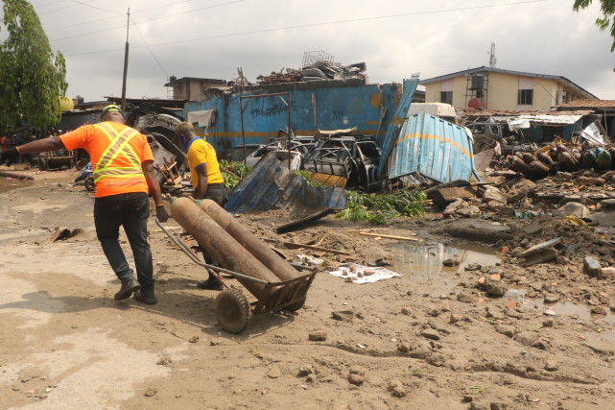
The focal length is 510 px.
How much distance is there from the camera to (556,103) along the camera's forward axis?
3522 centimetres

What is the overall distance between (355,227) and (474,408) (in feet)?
21.3

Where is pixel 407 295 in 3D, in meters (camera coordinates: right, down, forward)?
(1.06, 0.95, 5.45)

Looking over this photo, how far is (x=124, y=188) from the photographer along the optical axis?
442 cm

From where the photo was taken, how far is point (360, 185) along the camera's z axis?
1294cm

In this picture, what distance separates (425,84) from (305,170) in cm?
2983

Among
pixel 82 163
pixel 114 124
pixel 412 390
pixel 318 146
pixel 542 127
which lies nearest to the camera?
pixel 412 390

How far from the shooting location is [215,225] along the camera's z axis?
471 centimetres

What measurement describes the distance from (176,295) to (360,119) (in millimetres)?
12903

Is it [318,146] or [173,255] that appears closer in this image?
[173,255]

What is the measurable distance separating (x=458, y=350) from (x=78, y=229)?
21.7 ft

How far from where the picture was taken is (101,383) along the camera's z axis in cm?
320

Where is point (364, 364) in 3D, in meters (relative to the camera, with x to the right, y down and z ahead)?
(0.40, 1.11, 3.60)

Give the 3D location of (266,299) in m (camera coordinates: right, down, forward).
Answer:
(-0.33, 0.74, 4.06)

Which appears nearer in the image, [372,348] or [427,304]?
[372,348]

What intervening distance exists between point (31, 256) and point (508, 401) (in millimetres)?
5782

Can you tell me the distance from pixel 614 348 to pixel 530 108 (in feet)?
114

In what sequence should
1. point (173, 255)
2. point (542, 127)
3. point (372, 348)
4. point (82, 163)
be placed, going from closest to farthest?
point (372, 348) < point (173, 255) < point (82, 163) < point (542, 127)

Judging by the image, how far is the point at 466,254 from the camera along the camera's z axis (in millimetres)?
7633

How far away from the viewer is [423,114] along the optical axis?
1411 cm

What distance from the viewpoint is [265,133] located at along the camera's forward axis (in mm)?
19625

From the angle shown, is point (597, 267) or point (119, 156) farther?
point (597, 267)

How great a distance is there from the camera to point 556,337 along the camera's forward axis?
424 centimetres
